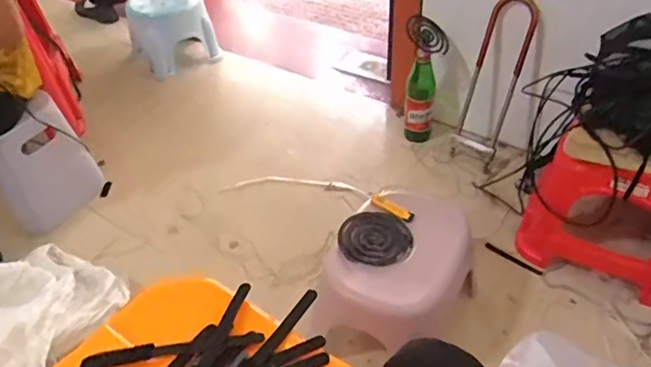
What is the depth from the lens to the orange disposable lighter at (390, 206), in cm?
94.3
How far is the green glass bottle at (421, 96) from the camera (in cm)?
135.8
